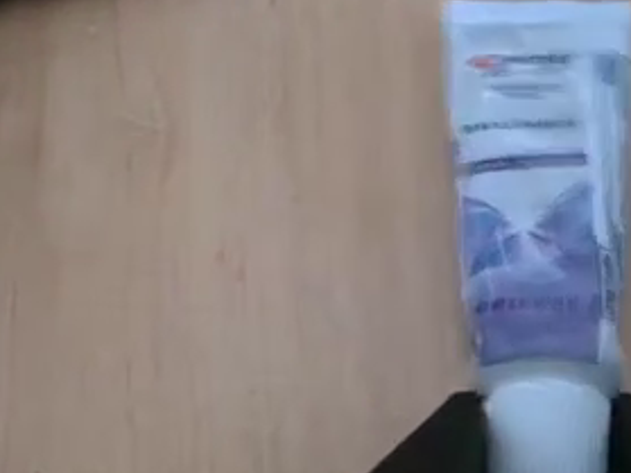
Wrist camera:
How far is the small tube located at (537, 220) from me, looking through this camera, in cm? 10.0
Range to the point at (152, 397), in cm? 12.1
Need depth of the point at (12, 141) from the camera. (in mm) 151
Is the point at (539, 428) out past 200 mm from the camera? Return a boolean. false
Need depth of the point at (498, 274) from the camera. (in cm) 9.7
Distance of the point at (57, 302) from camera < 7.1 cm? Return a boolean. false
